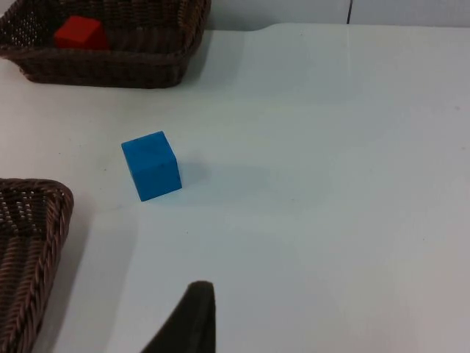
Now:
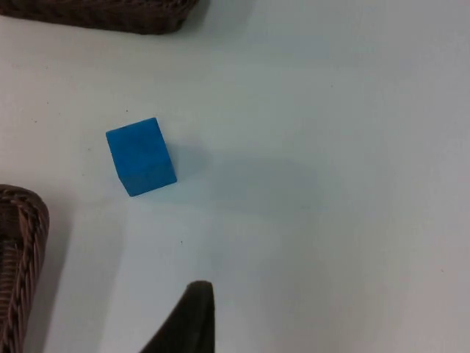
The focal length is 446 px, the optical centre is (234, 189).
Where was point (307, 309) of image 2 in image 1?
[305, 279]
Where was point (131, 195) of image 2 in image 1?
[142, 199]
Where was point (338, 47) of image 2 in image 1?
[312, 88]
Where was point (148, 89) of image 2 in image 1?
[156, 124]
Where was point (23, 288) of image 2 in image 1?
[48, 253]
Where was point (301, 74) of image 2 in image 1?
[283, 107]
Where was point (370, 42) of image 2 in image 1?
[338, 83]
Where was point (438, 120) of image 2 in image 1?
[402, 132]
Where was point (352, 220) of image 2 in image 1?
[338, 207]
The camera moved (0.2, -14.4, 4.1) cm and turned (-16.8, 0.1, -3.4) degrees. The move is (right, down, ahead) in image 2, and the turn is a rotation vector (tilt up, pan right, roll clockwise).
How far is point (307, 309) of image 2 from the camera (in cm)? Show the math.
Match in image 1: (305, 279)
Lens distortion: small
Corrected for the turn = (305, 279) rotated by (16.8, -0.1, 3.4) degrees = (302, 151)
Parallax in y = 151 - 309 = -158 px
Pixels from centre = 151 - 189 = -38 px
Depth = (focal length * move down - pixels from centre * move ahead) / parallax = (446 * (-14.4) - (-38) * 4.1) / (-158) = (-6422.4 - (-155.8)) / (-158) = -6266.6 / (-158) = 39.7 cm
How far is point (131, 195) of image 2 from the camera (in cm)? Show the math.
Match in image 1: (142, 199)
Lens distortion: small
Corrected for the turn = (142, 199) rotated by (16.8, -0.1, 3.4) degrees = (141, 59)
Parallax in y = 59 - 195 = -136 px
Pixels from centre = 59 - 189 = -130 px
Depth = (focal length * move down - pixels from centre * move ahead) / parallax = (446 * (-14.4) - (-130) * 4.1) / (-136) = (-6422.4 - (-533)) / (-136) = -5889.4 / (-136) = 43.3 cm
